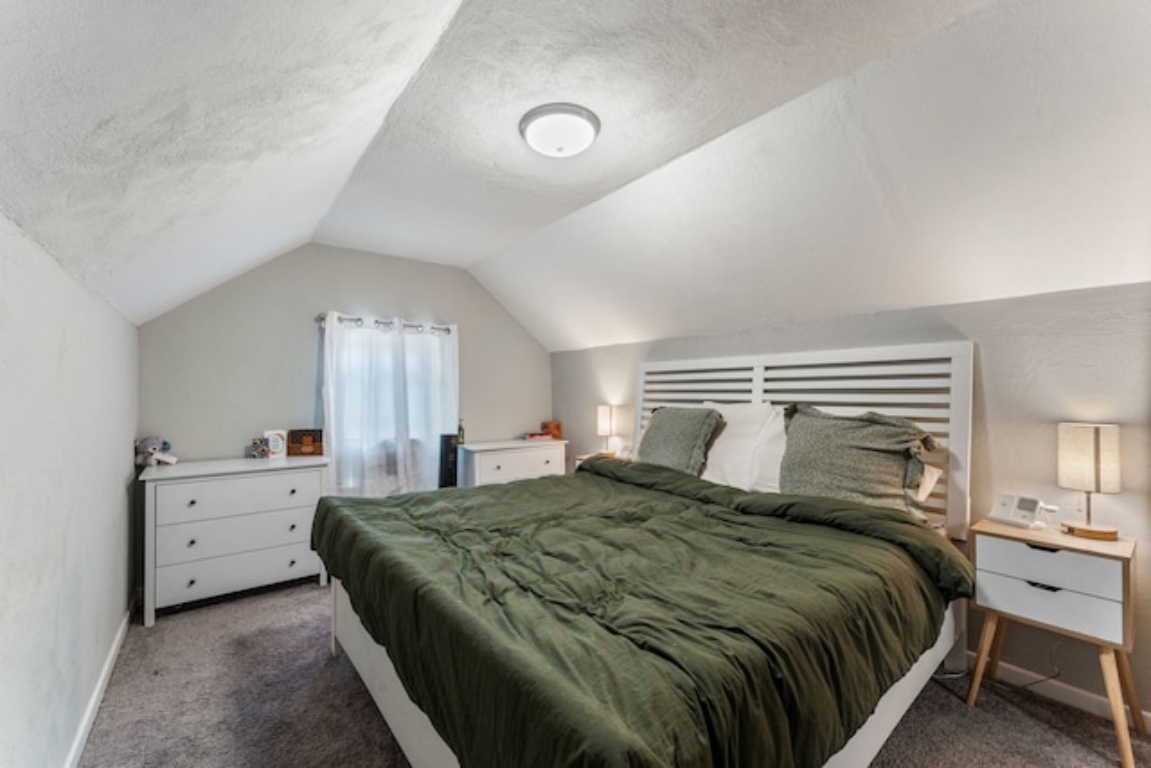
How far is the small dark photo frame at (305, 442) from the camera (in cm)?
336.5
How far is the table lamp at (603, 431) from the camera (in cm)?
403.5
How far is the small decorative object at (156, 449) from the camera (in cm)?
282.6
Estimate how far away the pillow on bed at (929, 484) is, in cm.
218.2
